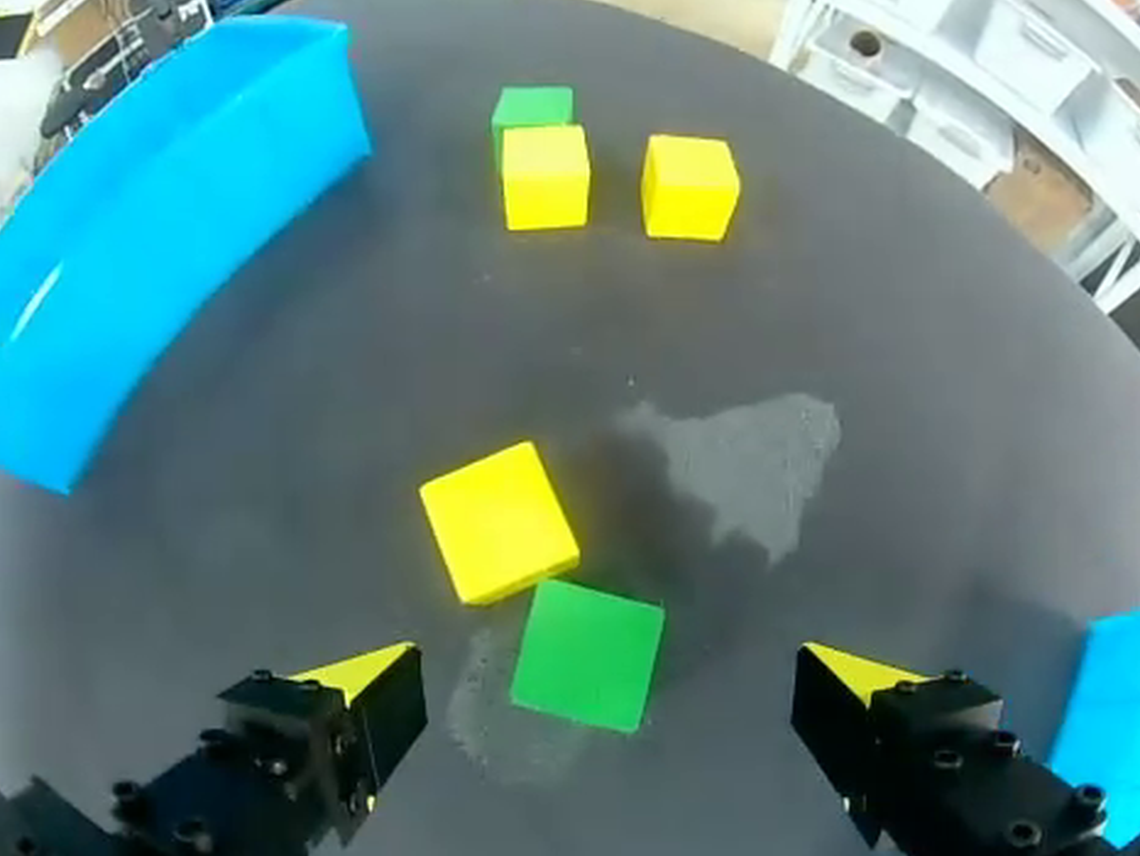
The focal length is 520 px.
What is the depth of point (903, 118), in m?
0.990
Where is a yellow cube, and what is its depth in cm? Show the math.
Location: (500, 527)
Edge pixels: (472, 465), (524, 587)
Size in pixels = sqrt((524 - 472)^2 + (587 - 465)^2) = 133 px
True size ≈ 3.0 cm
Distance = focal length * true size / size in pixels = 520 * 3.0 / 133 = 11.7 cm
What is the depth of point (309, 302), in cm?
15.9
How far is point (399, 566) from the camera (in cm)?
13.6
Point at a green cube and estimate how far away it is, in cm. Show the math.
Location: (593, 642)
Edge pixels: (524, 641), (652, 673)
Size in pixels = sqrt((652 - 524)^2 + (673 - 641)^2) = 132 px
True size ≈ 2.8 cm
Distance = focal length * true size / size in pixels = 520 * 2.8 / 132 = 11.0 cm
